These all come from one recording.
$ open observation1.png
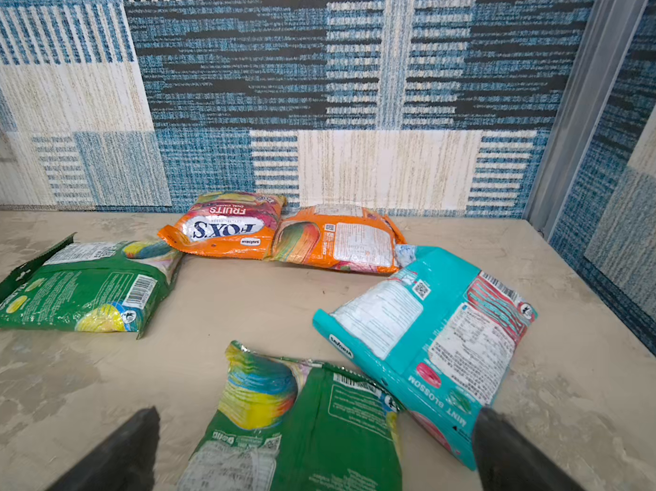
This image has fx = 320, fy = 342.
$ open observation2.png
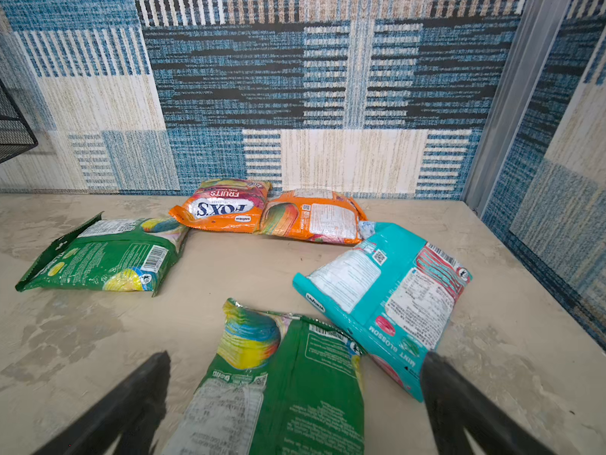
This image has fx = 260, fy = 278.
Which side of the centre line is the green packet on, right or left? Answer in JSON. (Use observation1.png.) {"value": "left"}
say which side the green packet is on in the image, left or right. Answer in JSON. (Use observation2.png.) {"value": "left"}
